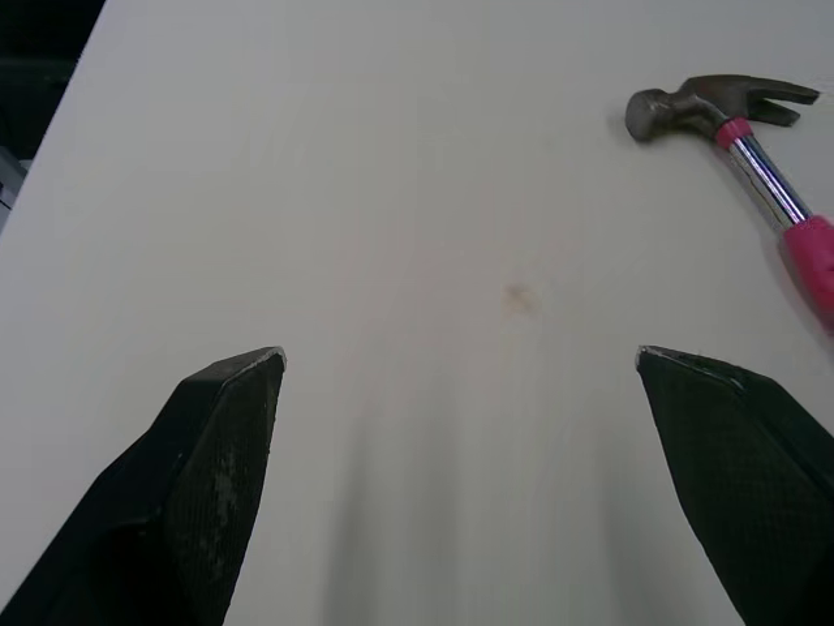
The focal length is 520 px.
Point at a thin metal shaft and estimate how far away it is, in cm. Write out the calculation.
Location: (783, 201)
Endpoints: (735, 140), (797, 222)
Span in the image = sqrt((797 - 735)**2 + (222 - 140)**2) = 103 px
True span ~ 4.2 cm
Distance = focal length * true span / span in the image = 520 * 4.2 / 103 = 21.2 cm
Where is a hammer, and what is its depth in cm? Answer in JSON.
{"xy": [713, 107], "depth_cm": 20.9}
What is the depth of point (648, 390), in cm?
10.0
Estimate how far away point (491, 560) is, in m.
0.141
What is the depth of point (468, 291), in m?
0.183
